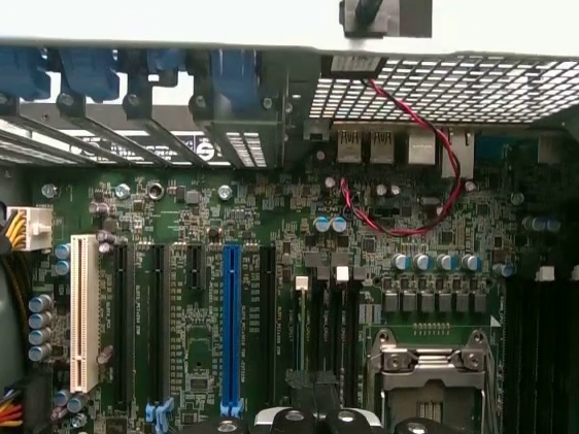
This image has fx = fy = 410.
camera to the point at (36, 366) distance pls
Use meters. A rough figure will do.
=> Around 0.23 m.
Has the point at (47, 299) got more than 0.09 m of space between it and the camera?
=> yes
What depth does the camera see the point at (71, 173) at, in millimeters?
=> It's 233 mm away.
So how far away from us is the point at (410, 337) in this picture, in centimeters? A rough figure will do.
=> 23 cm or so.
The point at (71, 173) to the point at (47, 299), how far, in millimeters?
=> Best guess: 73 mm.
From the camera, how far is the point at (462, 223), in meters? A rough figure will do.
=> Roughly 0.24 m.
